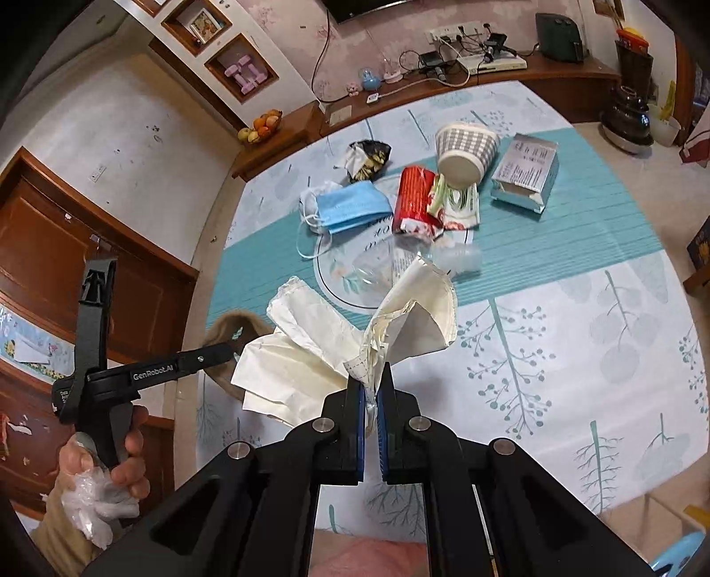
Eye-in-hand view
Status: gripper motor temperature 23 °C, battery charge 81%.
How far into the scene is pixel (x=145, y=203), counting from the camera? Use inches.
Around 62.4 in.
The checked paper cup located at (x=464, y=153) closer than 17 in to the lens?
Yes.
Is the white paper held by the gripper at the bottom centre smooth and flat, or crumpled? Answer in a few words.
It is crumpled.
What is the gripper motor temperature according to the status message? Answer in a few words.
23 °C
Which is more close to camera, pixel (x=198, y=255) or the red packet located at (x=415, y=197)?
The red packet located at (x=415, y=197).
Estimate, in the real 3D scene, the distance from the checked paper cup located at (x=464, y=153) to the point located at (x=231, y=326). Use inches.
Around 12.1 in.
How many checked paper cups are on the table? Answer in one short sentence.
There is one checked paper cup on the table.
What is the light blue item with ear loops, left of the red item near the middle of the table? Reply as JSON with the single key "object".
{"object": "face mask"}
